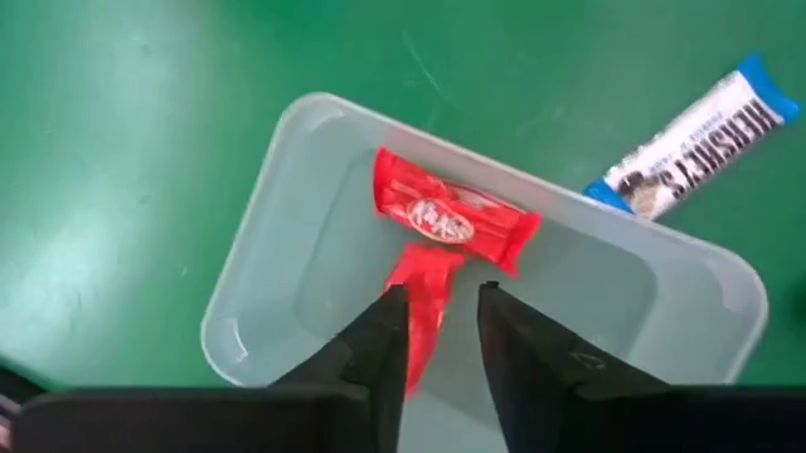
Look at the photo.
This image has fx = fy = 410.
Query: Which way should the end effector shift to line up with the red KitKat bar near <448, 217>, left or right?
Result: right
